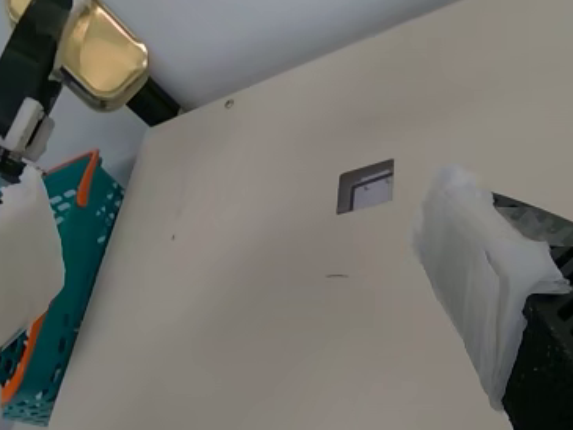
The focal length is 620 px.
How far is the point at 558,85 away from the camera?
1.771 feet

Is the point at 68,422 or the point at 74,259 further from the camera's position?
the point at 74,259

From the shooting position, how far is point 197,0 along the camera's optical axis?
781 millimetres

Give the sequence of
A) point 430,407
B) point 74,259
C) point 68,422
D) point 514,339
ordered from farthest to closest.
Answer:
point 74,259
point 68,422
point 430,407
point 514,339

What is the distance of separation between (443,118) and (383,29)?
0.745 feet

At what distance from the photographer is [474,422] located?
1.420ft

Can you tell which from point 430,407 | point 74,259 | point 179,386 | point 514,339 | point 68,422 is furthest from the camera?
point 74,259

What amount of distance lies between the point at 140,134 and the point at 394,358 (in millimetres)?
648

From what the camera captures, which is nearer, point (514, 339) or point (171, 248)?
point (514, 339)

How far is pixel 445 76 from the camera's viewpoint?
624 mm

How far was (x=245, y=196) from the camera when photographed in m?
0.705

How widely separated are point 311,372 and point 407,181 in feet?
0.646

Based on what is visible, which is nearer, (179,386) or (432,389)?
(432,389)

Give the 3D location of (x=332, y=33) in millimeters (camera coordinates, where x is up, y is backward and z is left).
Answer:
(233, -793, -58)

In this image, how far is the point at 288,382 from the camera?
0.541 m

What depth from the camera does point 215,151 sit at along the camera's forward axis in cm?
78.8

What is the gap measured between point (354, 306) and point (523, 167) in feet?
0.609

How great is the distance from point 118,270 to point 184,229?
0.365 ft

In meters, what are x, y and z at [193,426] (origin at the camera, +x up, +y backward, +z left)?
(-0.198, -0.577, 0.087)

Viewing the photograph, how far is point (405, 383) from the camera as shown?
47.7 centimetres

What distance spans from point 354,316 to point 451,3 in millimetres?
406

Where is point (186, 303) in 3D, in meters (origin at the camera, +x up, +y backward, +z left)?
(-0.097, -0.673, 0.110)

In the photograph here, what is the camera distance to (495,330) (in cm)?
9.2
